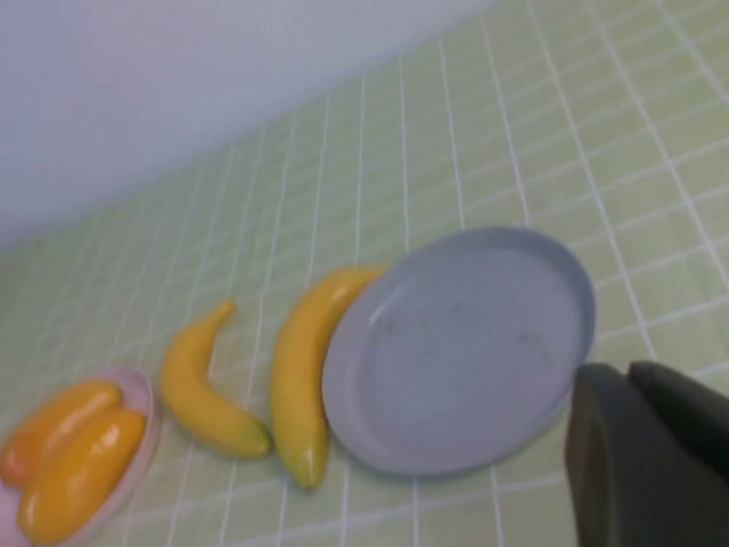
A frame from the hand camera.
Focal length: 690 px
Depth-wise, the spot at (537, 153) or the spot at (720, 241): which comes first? the spot at (720, 241)
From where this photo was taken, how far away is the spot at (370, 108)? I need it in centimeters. 74.3 cm
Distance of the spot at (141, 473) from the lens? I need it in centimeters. 54.0 cm
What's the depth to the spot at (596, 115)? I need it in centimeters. 54.4 cm
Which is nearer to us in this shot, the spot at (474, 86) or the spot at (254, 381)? the spot at (254, 381)
